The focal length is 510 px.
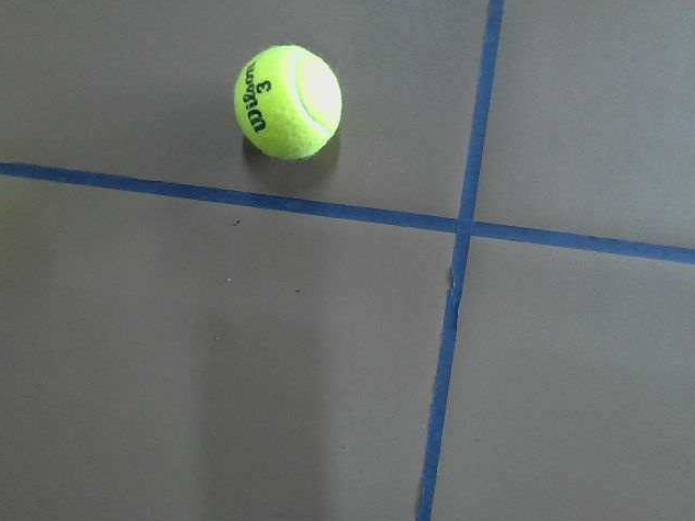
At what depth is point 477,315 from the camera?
0.354m

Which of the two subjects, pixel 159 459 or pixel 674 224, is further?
pixel 159 459

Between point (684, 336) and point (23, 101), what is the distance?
49.7cm

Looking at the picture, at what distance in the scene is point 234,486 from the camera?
36.8 cm

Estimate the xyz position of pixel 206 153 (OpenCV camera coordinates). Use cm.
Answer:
(-10.0, -7.7, 36.1)

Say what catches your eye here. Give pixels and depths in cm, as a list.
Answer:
- yellow tennis ball (288, 103): 29.1 cm

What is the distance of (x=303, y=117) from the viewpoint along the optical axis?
11.61 inches

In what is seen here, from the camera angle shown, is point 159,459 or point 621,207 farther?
point 159,459

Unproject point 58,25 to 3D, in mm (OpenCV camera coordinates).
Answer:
(-208, -169, 364)

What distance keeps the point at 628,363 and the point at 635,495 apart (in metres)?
0.093

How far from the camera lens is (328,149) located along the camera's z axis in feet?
1.168

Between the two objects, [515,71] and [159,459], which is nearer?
[515,71]

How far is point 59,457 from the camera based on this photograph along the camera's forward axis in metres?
0.374

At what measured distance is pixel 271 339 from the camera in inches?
14.28

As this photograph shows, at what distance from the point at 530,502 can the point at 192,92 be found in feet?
1.234

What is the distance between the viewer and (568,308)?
35.1 centimetres

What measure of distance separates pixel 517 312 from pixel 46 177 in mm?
350

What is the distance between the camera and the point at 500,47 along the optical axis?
0.348 meters
